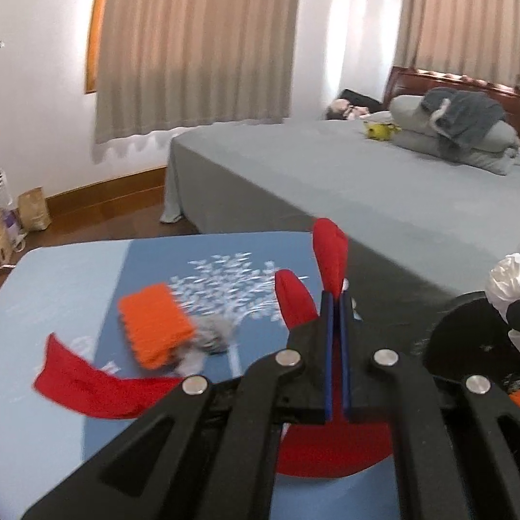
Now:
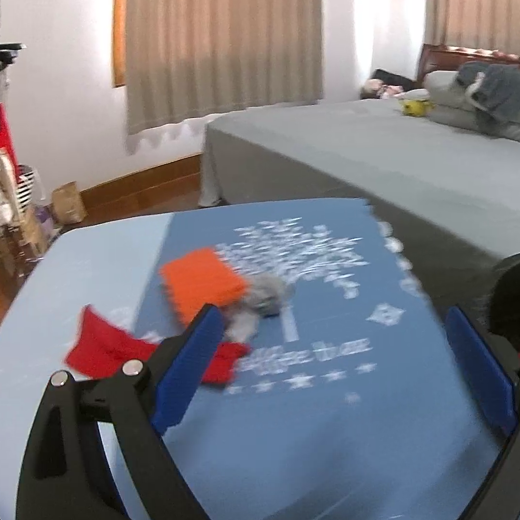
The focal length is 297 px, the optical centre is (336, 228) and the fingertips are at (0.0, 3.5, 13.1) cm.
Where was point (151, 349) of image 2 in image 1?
[109, 380]
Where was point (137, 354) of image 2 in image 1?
[96, 384]
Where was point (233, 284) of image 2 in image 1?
[183, 327]
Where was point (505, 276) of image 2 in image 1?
[446, 319]
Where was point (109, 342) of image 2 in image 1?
[72, 371]
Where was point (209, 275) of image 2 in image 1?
[162, 313]
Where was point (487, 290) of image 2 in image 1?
[427, 333]
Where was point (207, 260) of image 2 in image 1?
[160, 297]
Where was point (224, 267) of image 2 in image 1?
[175, 306]
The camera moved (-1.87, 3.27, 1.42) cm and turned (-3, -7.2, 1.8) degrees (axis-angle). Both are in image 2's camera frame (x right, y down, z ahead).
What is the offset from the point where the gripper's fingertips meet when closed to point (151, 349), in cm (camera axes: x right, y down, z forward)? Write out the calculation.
Same point in image 1: (109, 380)
Lens distortion: too large to triangulate
Depth ≈ 20.8 cm
Right of the camera ≈ -16.2 cm
Down from the camera ≈ 10.6 cm
From the fingertips = (right, down, depth) - fingertips = (-16.2, 10.6, 20.8) - (0.0, 3.5, 13.1) = (-16.2, 7.1, 7.7) cm
Would closing now pinch that exact spot? no
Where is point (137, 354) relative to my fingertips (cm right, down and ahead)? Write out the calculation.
Same point in image 1: (96, 384)
Lens distortion: too large to triangulate
Depth ≈ 20.1 cm
Right of the camera ≈ -17.5 cm
Down from the camera ≈ 11.1 cm
From the fingertips = (right, down, depth) - fingertips = (-17.5, 11.1, 20.1) - (0.0, 3.5, 13.1) = (-17.5, 7.6, 7.0) cm
Would closing now pinch that exact spot? no
